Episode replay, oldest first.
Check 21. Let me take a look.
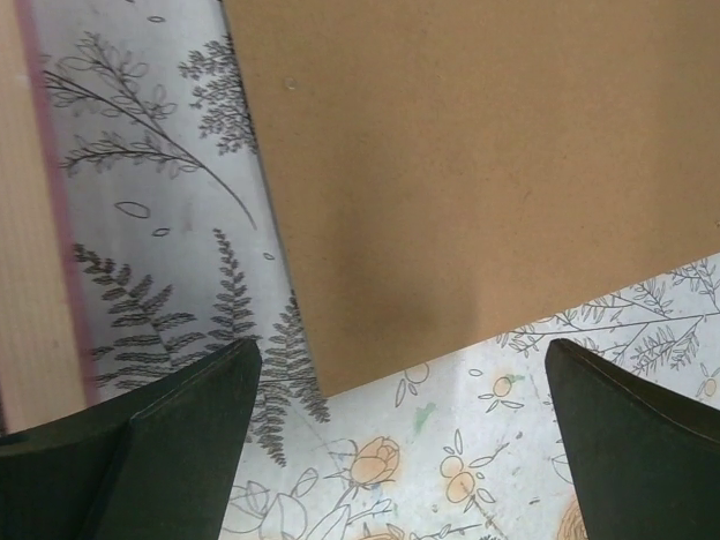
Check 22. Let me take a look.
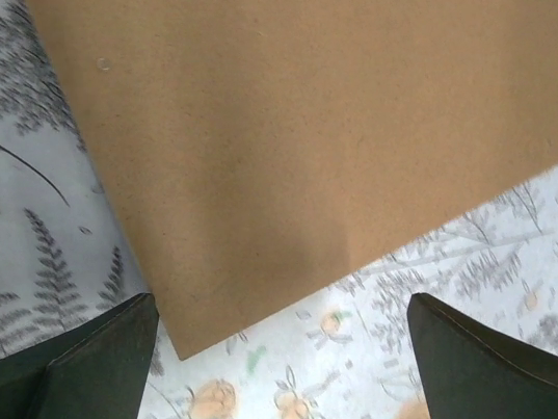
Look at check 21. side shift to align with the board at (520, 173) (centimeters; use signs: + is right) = 4.5
